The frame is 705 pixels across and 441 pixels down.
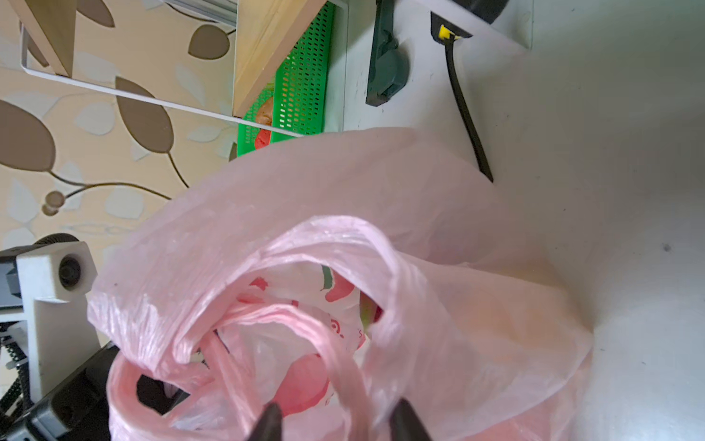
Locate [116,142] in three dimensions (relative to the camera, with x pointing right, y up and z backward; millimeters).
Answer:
(-462, 142, -607)

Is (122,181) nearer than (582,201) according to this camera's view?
No

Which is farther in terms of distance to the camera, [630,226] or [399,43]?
[399,43]

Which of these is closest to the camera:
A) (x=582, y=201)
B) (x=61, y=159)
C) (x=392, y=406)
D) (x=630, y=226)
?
(x=392, y=406)

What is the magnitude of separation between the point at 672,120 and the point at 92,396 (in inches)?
14.11

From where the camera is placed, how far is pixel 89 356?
0.684 ft

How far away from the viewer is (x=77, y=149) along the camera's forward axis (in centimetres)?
57.3

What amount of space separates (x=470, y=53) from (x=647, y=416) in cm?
27.5

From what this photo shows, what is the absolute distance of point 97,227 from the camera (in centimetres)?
57.7

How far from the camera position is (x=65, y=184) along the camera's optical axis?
0.558 metres

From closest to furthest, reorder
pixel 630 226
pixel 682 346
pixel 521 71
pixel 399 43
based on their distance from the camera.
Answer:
1. pixel 682 346
2. pixel 630 226
3. pixel 521 71
4. pixel 399 43

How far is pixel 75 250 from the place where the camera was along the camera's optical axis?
19.3 cm

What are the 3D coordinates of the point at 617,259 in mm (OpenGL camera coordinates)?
(156, -22, -194)

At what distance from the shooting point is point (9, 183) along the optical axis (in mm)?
519

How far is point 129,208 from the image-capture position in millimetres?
608

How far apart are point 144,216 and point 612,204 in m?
0.711

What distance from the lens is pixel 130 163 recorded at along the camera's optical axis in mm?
616

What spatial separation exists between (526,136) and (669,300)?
129 millimetres

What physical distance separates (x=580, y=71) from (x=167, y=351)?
0.277 metres

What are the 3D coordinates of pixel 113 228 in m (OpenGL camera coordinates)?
(-0.461, -0.015, -0.590)

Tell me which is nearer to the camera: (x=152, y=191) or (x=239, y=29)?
(x=239, y=29)

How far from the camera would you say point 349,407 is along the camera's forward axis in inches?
3.14
